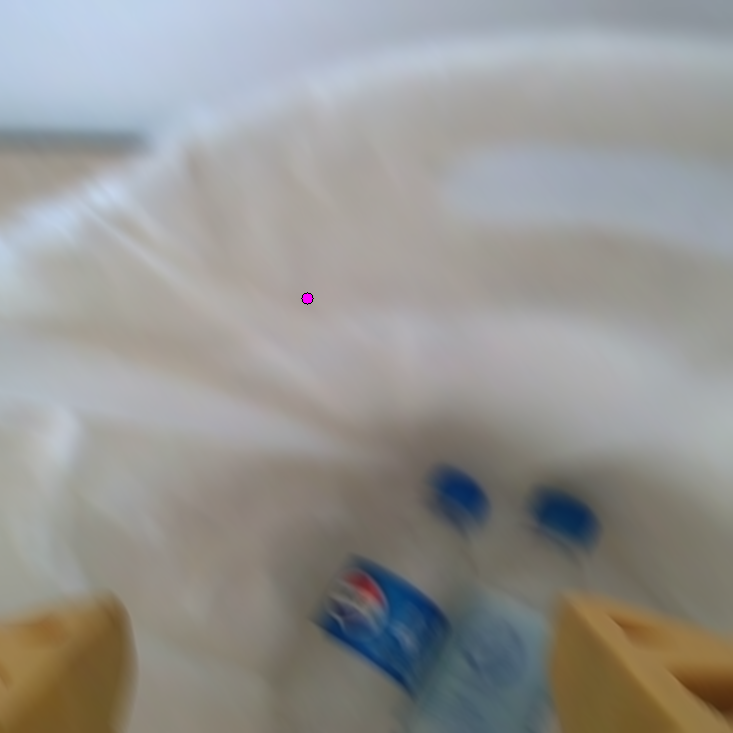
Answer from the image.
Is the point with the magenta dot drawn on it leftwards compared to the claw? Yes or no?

yes

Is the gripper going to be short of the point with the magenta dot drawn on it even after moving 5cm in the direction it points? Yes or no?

yes

